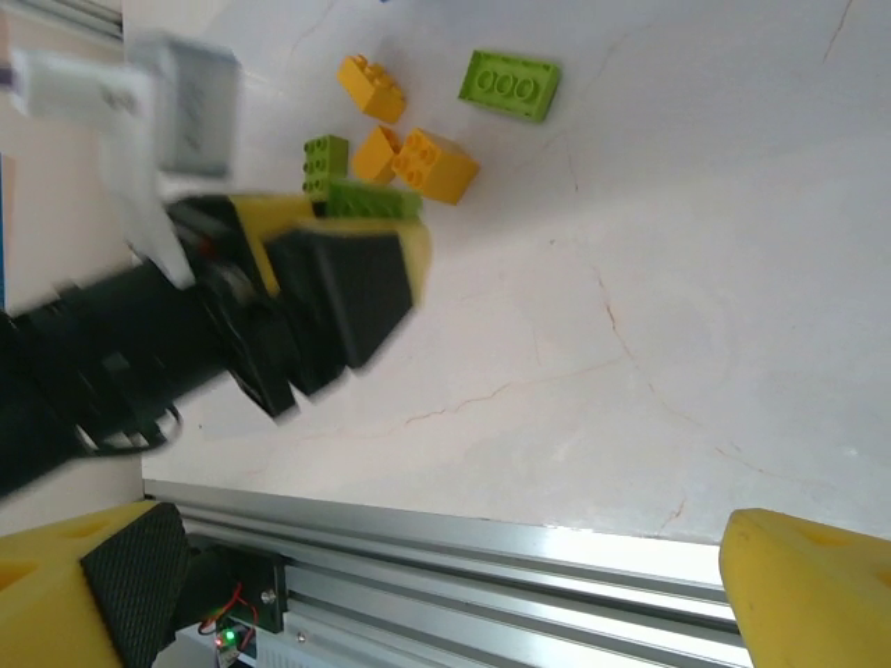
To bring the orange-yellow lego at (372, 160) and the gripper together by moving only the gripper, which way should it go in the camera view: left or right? left
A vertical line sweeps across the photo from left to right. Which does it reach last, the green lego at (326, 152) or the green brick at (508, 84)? the green brick
